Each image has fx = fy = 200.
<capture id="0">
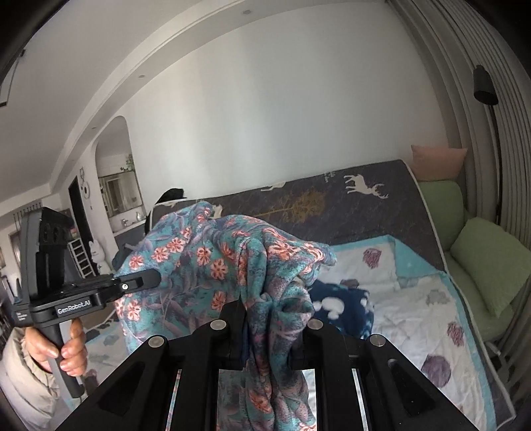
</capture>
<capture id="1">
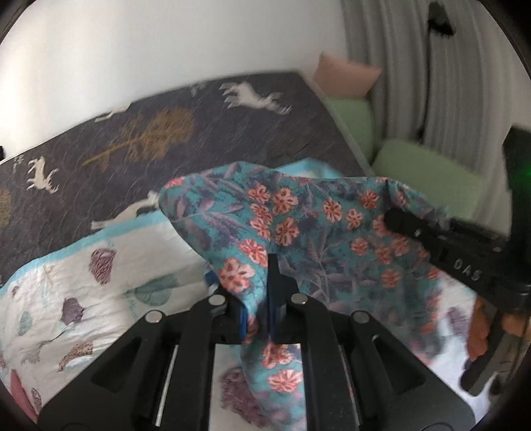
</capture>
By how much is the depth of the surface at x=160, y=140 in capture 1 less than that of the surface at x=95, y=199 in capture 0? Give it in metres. 1.63
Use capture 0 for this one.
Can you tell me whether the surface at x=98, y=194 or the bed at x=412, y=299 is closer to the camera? bed at x=412, y=299
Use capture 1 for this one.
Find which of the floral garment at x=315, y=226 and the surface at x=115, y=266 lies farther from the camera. surface at x=115, y=266
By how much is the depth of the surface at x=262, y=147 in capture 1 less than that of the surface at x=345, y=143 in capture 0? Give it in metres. 0.51
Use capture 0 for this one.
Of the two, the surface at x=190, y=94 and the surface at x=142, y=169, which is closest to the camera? surface at x=190, y=94
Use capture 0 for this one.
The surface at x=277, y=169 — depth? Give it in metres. 1.33
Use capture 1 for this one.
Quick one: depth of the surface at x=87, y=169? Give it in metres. 0.52
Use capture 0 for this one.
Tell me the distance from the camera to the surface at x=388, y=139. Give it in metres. 1.06
